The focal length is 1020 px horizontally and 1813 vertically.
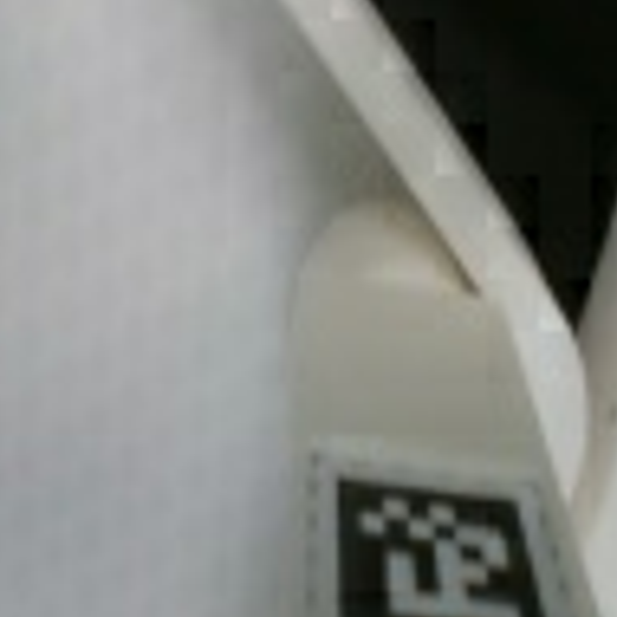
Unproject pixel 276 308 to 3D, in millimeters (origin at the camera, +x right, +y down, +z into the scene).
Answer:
(-6, 0, 182)

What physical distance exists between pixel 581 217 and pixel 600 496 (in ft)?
0.112

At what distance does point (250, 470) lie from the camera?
187 millimetres

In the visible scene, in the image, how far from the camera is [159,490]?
0.187 m

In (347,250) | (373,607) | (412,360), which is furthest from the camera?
(347,250)

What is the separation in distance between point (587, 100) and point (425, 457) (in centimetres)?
7.5

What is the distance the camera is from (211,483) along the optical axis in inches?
7.37

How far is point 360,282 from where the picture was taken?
159 mm

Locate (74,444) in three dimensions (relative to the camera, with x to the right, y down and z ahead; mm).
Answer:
(-41, 14, 186)

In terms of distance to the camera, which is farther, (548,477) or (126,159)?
(126,159)

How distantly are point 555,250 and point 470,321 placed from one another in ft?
0.123

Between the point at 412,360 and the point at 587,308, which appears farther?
the point at 587,308

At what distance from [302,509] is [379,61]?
5.4 centimetres

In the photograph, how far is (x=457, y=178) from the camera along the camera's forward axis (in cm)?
15.5

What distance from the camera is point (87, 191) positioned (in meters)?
0.179

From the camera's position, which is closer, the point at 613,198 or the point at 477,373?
the point at 477,373

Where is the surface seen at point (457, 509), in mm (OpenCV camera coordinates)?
(17, 13, 112)

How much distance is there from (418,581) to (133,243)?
91 millimetres

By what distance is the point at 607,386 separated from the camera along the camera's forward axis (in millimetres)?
167

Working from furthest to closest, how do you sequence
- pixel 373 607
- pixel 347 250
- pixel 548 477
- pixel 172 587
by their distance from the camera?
pixel 172 587, pixel 347 250, pixel 548 477, pixel 373 607

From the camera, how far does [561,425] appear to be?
0.159 meters

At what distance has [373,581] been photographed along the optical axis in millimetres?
101
